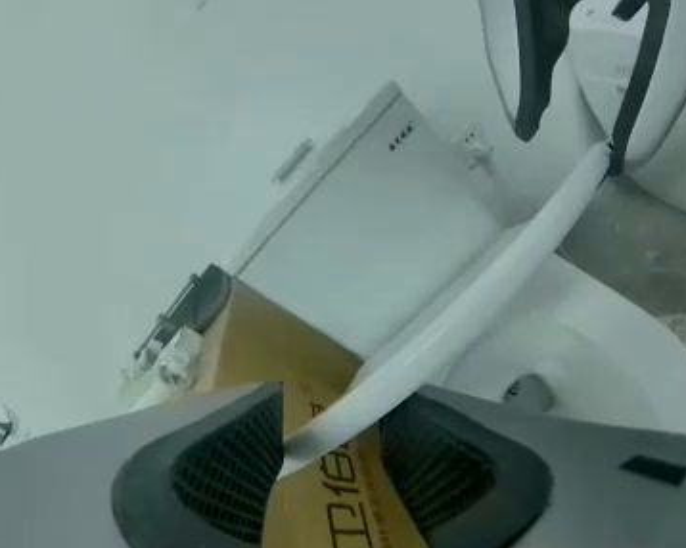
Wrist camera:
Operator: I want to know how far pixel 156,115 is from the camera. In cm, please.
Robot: 43.6 cm
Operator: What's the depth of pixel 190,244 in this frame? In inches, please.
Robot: 22.6 in
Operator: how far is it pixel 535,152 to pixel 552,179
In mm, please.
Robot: 102 mm
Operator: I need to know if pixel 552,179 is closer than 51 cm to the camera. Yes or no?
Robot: no
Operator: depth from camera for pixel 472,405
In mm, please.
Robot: 73 mm
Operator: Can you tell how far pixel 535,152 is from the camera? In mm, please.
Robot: 623 mm
